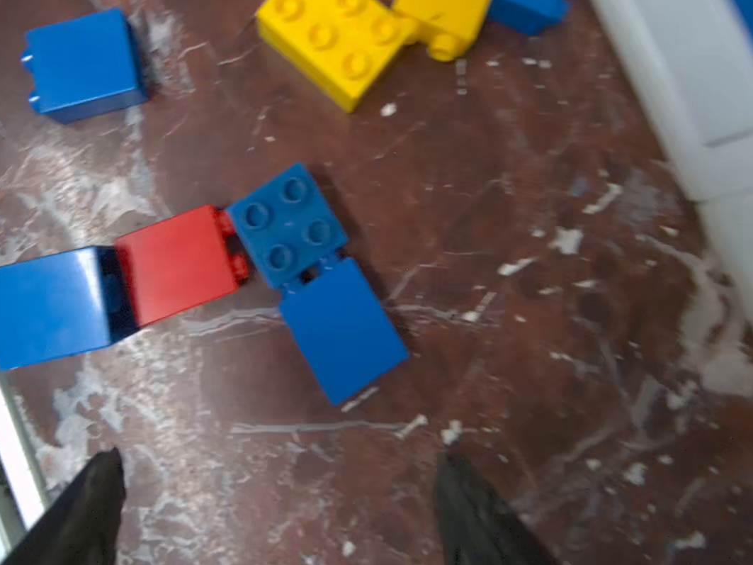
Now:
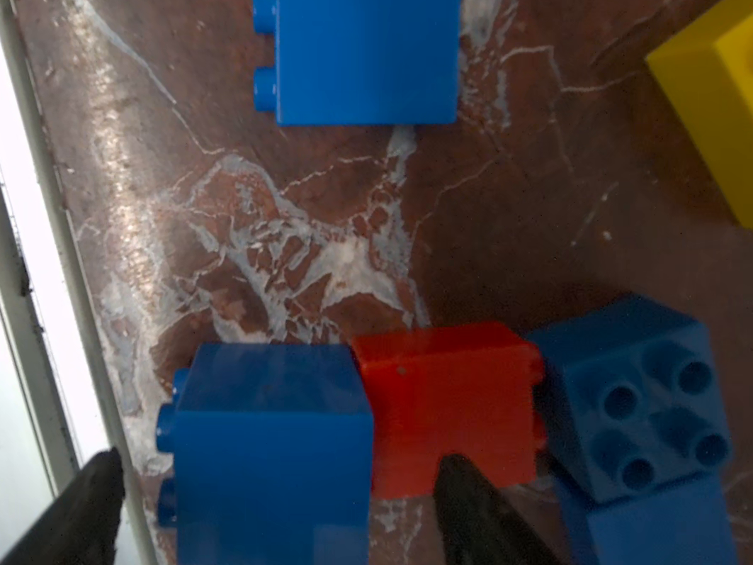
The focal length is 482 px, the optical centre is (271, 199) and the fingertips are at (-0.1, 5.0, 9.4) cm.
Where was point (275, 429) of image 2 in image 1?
[41, 267]
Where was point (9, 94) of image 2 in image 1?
out of view
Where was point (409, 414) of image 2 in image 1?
[144, 265]
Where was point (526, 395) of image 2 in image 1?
[216, 238]
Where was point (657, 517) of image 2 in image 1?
[320, 294]
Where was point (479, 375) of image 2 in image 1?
[182, 229]
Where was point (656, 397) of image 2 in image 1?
[277, 208]
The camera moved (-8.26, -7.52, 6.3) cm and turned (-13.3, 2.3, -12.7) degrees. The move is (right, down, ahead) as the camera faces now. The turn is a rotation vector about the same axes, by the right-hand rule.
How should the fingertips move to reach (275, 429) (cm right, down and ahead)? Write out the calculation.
Match in image 1: (41, 267)
Lens distortion: small
Without the rotation = (41, 267) rotated by (13.3, -2.3, 12.7) degrees = (18, 100)
Parallax in y = 100 - 429 = -329 px
Pixels from centre = 100 - 199 = -99 px
Depth = (focal length * move down - pixels from centre * move ahead) / parallax = (482 * (-7.52) - (-99) * 6.3) / (-329) = (-3624.64 - (-623.7)) / (-329) = -3000.94 / (-329) = 9.1 cm
Right of the camera ~ 0.1 cm
Down from the camera ~ 4.1 cm
From the fingertips = (right, down, depth) - fingertips = (0.1, 4.1, 9.1) - (-0.1, 5.0, 9.4) = (0.2, -0.9, -0.3) cm
Between the fingers? maybe
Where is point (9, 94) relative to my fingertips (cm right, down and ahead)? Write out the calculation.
Match in image 1: out of view, so can't triangulate
Estimated depth ~ 11.6 cm
Right of the camera = (x - centre x) * depth / focal length = (9 - 271) * 11.6 / 482 = -6.3 cm
Down from the camera = (y - centre y) * depth / focal length = (94 - 199) * 11.6 / 482 = -2.5 cm
From the fingertips = (right, down, depth) - fingertips = (-6.3, -2.5, 11.6) - (-0.1, 5.0, 9.4) = (-6.2, -7.5, 2.2) cm
Between the fingers? no
